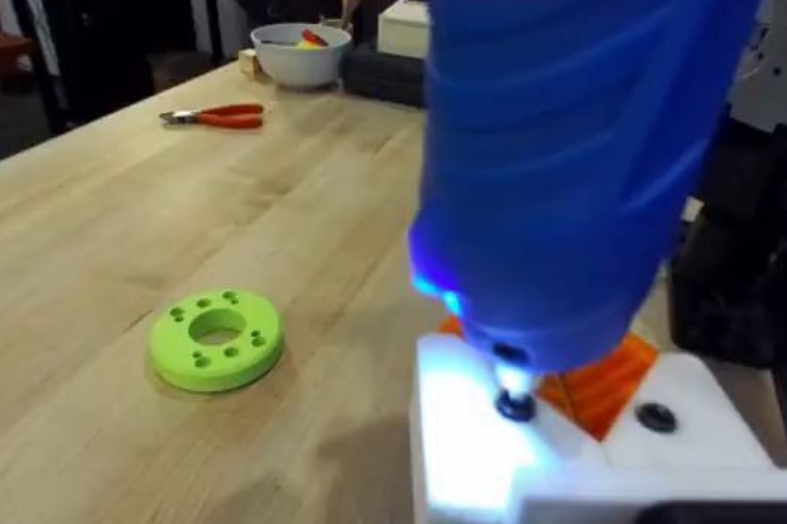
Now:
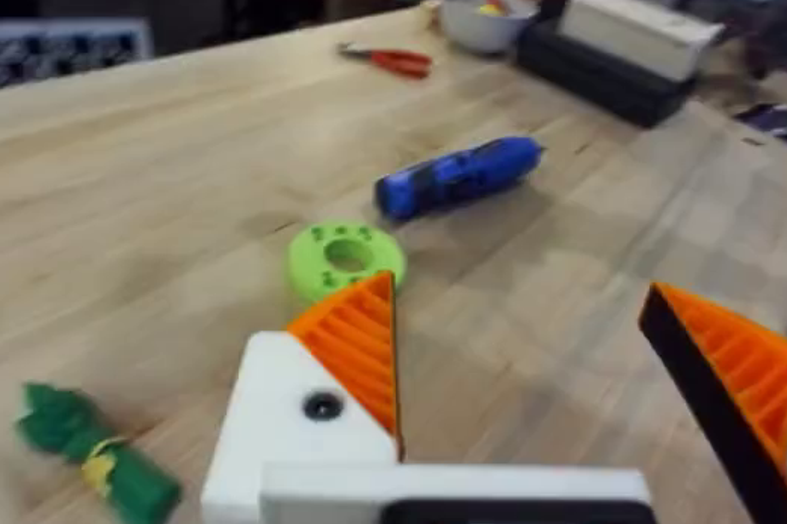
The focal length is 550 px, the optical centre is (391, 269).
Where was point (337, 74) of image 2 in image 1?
[168, 145]
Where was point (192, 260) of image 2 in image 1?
[39, 388]
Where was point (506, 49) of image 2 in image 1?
[334, 78]
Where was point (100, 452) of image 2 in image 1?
out of view
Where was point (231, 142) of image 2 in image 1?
[62, 246]
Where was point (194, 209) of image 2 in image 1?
[30, 331]
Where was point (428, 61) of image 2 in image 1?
[259, 108]
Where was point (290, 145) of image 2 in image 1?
[130, 231]
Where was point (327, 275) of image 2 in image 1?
[197, 355]
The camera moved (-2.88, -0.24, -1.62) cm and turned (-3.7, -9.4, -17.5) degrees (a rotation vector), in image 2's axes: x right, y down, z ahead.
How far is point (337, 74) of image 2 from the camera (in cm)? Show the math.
Same point in image 1: (168, 145)
Lens distortion: small
Without the rotation = (168, 145) rotated by (3.7, 9.4, 17.5) degrees = (313, 67)
Parallax in x = 313 - 337 = -24 px
Pixels from centre = 313 - 391 = -78 px
Depth = (focal length * move right - pixels from centre * move ahead) / parallax = (550 * (-2.88) - (-78) * (-1.62)) / (-24) = (-1584 - 126.36) / (-24) = -1710.36 / (-24) = 71.3 cm
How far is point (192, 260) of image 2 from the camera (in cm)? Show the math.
Same point in image 1: (39, 388)
Lens distortion: small
Without the rotation = (39, 388) rotated by (3.7, 9.4, 17.5) degrees = (144, 255)
Parallax in x = 144 - 192 = -48 px
Pixels from centre = 144 - 391 = -247 px
Depth = (focal length * move right - pixels from centre * move ahead) / parallax = (550 * (-2.88) - (-247) * (-1.62)) / (-48) = (-1584 - 400.14) / (-48) = -1984.14 / (-48) = 41.3 cm
